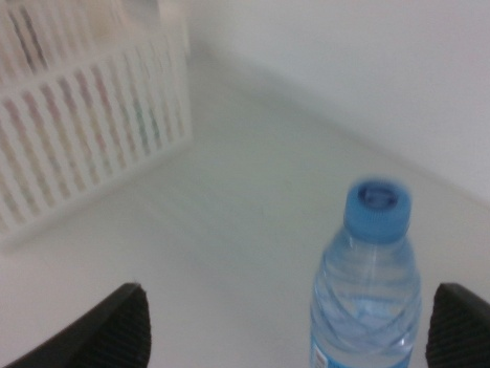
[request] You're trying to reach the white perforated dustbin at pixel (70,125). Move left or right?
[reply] left
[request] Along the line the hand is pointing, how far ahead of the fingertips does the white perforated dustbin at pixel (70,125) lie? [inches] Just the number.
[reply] 12.2
